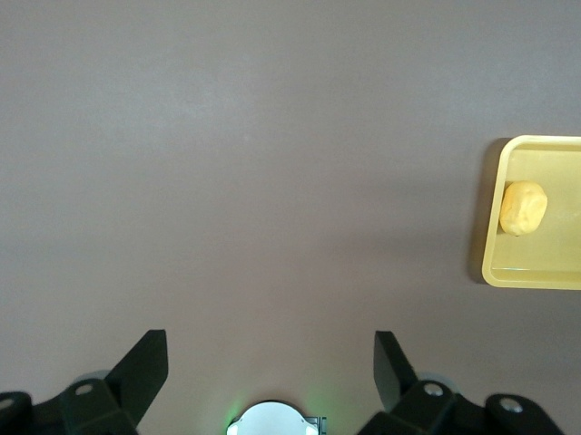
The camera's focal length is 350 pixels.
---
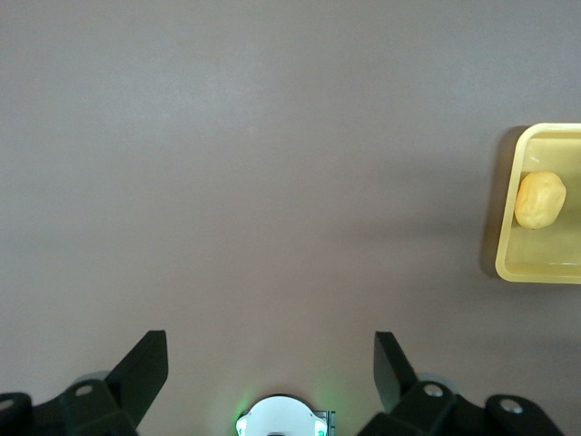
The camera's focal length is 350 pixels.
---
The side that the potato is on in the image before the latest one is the right.
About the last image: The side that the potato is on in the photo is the right.
